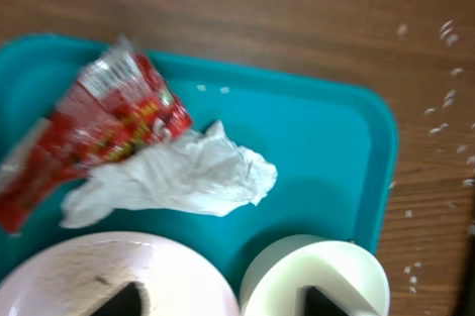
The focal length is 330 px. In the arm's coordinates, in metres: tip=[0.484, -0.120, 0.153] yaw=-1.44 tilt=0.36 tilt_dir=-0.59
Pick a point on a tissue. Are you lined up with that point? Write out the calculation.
Tissue: pixel (196, 175)
Where the gripper would land: (176, 201)
Offset right in the picture ≈ 0.013 m
Offset up in the picture ≈ 0.016 m
Picture right, in the arm's axes = (cos(yaw), sin(yaw)) = (cos(-1.44), sin(-1.44)) = (0.130, -0.991)
Picture up, in the arm's axes = (-sin(yaw), cos(yaw)) = (0.991, 0.130)
Move = offset right × picture right + offset up × picture up = 0.013 × (0.130, -0.991) + 0.016 × (0.991, 0.130) = (0.018, -0.011) m
New position = tip + move = (0.484, -0.120) + (0.018, -0.011) = (0.502, -0.131) m
Length of the move = √(0.018² + (-0.011)²) = 0.021 m
Lined up (within 0.02 m)? 0.021 ≥ 0.02, so no
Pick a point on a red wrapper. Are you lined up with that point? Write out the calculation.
Red wrapper: pixel (119, 112)
Where the gripper would land: (176, 201)
Offset right in the picture ≈ -0.033 m
Offset up in the picture ≈ 0.056 m
Picture right, in the arm's axes = (cos(yaw), sin(yaw)) = (cos(-1.44), sin(-1.44)) = (0.130, -0.991)
Picture up, in the arm's axes = (-sin(yaw), cos(yaw)) = (0.991, 0.130)
Move = offset right × picture right + offset up × picture up = -0.033 × (0.130, -0.991) + 0.056 × (0.991, 0.130) = (0.051, 0.040) m
New position = tip + move = (0.484, -0.120) + (0.051, 0.040) = (0.535, -0.080) m
Length of the move = √(0.051² + 0.040²) = 0.065 m
Lined up (within 0.02 m)? 0.065 ≥ 0.02, so no
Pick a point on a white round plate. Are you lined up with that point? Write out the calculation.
White round plate: pixel (53, 291)
Where the gripper would land: (176, 201)
Offset right in the picture ≈ -0.086 m
Offset up in the picture ≈ -0.069 m
Picture right, in the arm's axes = (cos(yaw), sin(yaw)) = (cos(-1.44), sin(-1.44)) = (0.130, -0.991)
Picture up, in the arm's axes = (-sin(yaw), cos(yaw)) = (0.991, 0.130)
Move = offset right × picture right + offset up × picture up = -0.086 × (0.130, -0.991) + (-0.069) × (0.991, 0.130) = (-0.080, 0.076) m
New position = tip + move = (0.484, -0.120) + (-0.080, 0.076) = (0.404, -0.044) m
Length of the move = √((-0.080)² + 0.076²) = 0.110 m
Lined up (within 0.02 m)? 0.110 ≥ 0.02, so no
